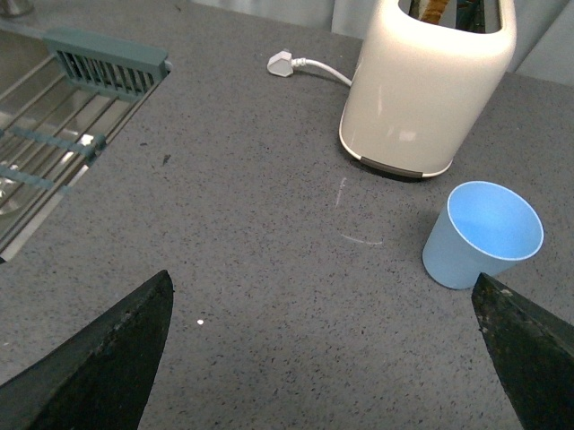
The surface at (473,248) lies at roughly 27.5 centimetres from the camera.
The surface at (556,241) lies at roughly 38.2 centimetres from the camera.
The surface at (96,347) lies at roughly 6.9 centimetres from the camera.
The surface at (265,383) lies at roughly 28.0 centimetres from the camera.
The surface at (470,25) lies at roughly 35.7 centimetres from the camera.
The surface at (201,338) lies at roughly 29.8 centimetres from the camera.
